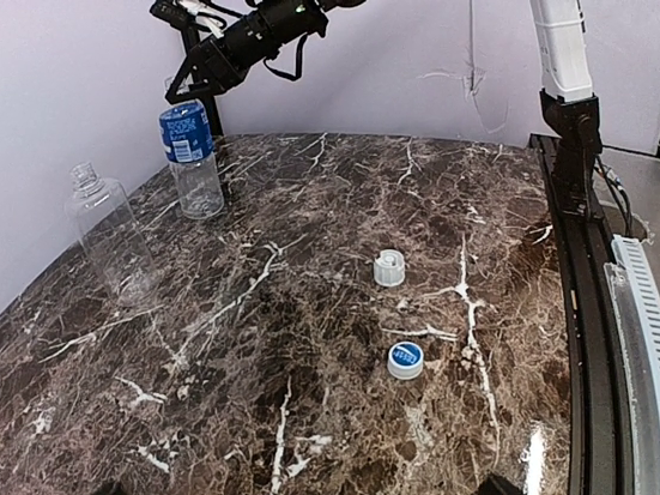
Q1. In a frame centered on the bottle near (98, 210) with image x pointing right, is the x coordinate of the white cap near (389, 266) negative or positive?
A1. positive

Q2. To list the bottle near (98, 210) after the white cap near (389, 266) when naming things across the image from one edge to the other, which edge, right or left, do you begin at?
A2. right

